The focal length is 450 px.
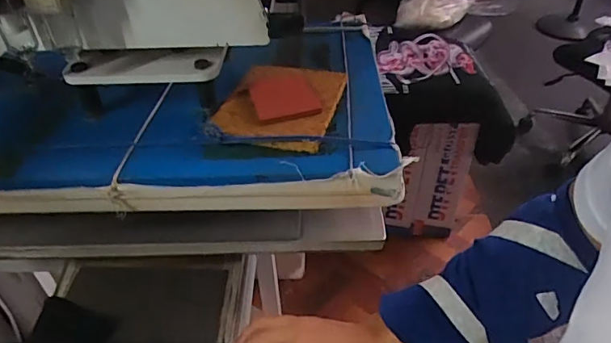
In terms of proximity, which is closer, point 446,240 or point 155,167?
point 155,167

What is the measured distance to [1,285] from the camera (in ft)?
3.461

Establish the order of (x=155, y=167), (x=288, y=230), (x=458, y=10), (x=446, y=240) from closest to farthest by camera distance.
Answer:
(x=155, y=167) → (x=288, y=230) → (x=446, y=240) → (x=458, y=10)

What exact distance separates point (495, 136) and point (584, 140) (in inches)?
37.59

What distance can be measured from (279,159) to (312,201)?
0.060m

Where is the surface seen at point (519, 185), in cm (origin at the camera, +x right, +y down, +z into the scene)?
(96.4, 6.1, 206.0)

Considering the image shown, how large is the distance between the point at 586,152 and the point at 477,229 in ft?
2.224

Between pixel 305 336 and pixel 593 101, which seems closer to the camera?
pixel 305 336

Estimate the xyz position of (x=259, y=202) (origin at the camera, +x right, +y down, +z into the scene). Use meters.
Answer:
(-0.053, 0.035, 0.516)

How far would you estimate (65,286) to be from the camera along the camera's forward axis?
660 millimetres

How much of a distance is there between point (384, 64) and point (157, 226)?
1033mm

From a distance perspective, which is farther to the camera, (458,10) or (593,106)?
(593,106)

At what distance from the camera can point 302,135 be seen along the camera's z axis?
52.1 cm

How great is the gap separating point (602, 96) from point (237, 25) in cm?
250.9

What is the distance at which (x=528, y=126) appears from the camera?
2.294m

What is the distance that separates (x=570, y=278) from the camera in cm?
35.2

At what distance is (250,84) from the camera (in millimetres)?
598

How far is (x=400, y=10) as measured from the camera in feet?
6.283

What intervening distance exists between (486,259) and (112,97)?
0.472 metres

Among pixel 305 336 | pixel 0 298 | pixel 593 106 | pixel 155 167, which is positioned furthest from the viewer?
pixel 593 106

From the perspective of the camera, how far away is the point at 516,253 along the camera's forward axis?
37.0 centimetres

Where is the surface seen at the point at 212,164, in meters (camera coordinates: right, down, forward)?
(-0.103, -0.008, 0.507)

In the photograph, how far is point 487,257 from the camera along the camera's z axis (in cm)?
37.9
